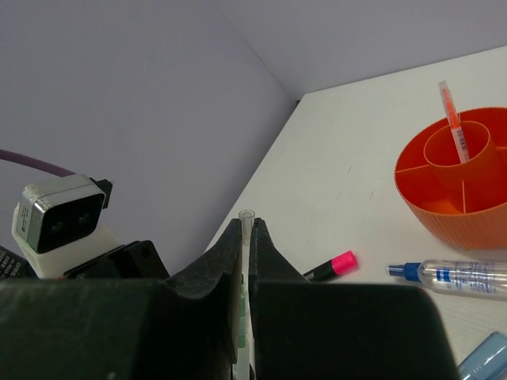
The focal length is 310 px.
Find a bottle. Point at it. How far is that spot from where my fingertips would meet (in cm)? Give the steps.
Where the fingertips would meet: at (248, 227), depth: about 14.9 cm
Bottle: at (478, 279), depth: about 31.7 cm
Forward = object depth - fingertip depth = 31.7 - 14.9 = 16.8 cm
Right of the fingertips: about 23.0 cm
Down from the fingertips: about 7.5 cm
Distance = sqrt(forward^2 + right^2 + down^2) = sqrt(16.8^2 + 23.0^2 + 7.5^2) = 29.5 cm
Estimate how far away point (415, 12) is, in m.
0.551
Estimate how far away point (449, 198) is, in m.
0.377
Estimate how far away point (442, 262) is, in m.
0.351
